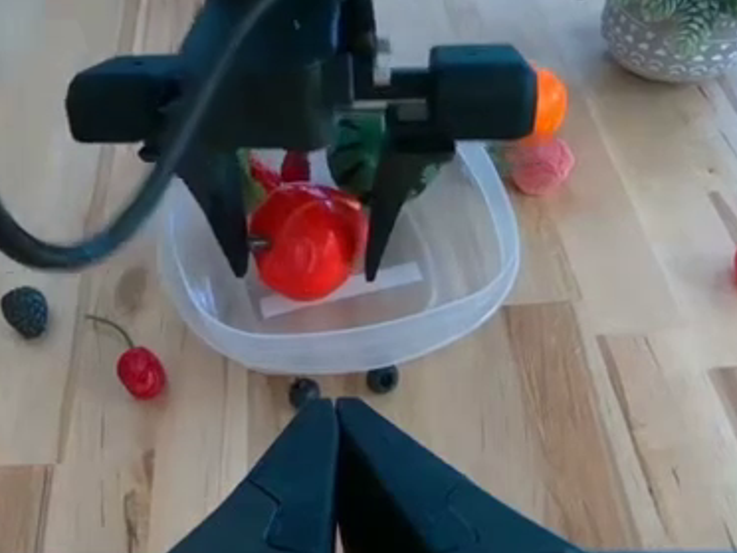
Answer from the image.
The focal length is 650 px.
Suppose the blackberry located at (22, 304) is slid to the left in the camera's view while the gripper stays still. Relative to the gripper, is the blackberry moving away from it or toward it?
away from it

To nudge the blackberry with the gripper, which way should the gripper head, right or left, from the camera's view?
left

